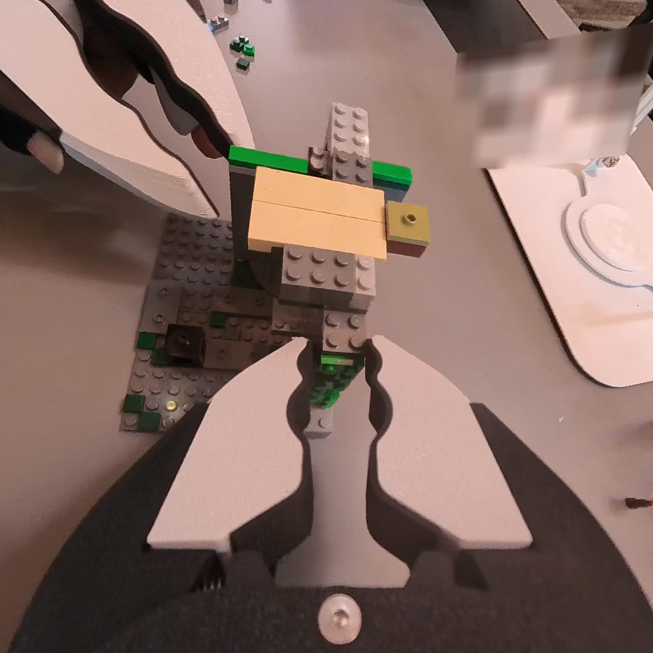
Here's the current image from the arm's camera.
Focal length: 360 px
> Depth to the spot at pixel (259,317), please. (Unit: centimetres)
approx. 20.2cm
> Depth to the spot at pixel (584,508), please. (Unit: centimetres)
approx. 6.3cm
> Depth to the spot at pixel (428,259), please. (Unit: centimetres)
approx. 25.1cm
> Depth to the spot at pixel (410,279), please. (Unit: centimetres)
approx. 24.0cm
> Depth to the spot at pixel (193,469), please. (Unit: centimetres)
approx. 7.4cm
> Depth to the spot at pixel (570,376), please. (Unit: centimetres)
approx. 22.8cm
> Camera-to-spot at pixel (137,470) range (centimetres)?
approx. 7.4cm
